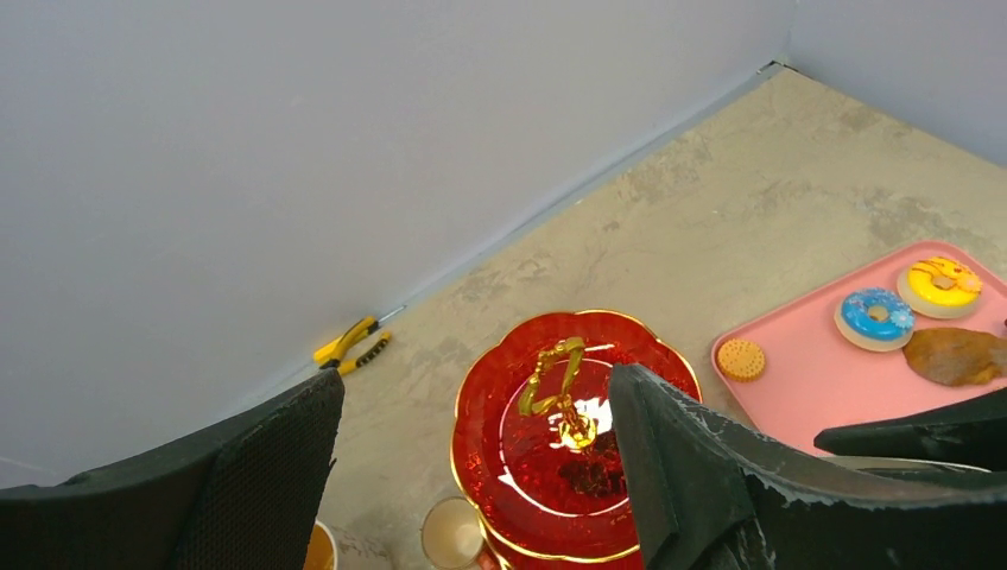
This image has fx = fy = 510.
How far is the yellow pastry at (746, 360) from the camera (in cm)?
52.0
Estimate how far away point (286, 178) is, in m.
0.54
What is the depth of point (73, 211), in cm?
45.7
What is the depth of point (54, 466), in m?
0.61
